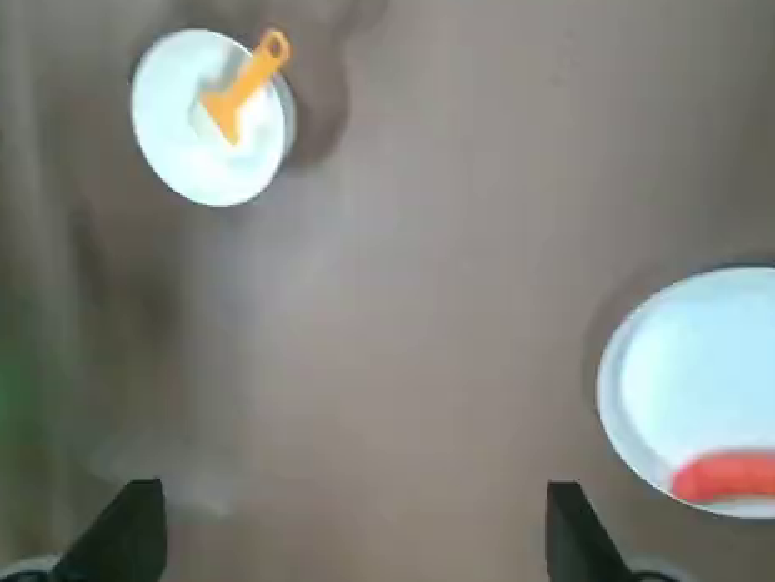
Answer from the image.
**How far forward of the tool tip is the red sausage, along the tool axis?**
about 264 millimetres

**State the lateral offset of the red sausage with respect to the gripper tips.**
right 232 millimetres

